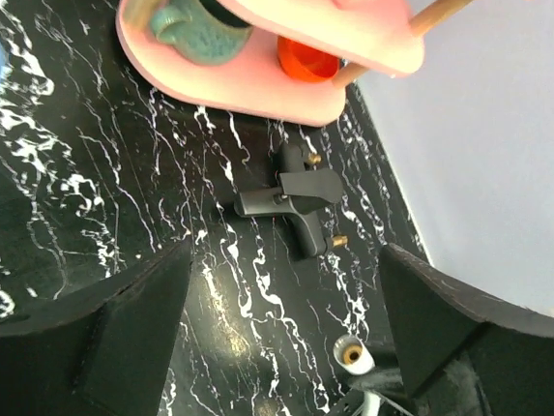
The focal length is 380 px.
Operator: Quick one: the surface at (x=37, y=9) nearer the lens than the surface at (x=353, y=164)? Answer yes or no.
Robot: Yes
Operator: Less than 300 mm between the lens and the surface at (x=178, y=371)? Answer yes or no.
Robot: No
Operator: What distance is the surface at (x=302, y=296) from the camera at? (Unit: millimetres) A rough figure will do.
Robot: 543 mm
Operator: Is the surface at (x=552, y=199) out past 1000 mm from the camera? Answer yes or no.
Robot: No
